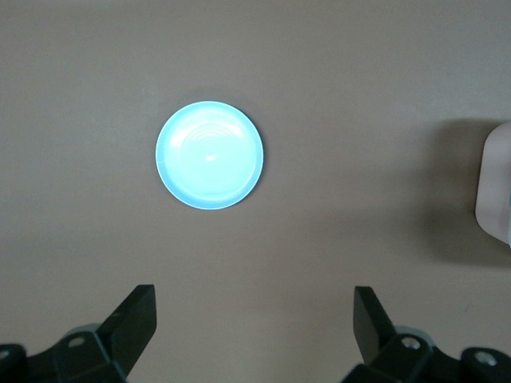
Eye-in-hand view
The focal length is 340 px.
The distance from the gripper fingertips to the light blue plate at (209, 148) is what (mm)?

447 mm

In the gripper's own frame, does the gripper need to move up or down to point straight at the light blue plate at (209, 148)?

up

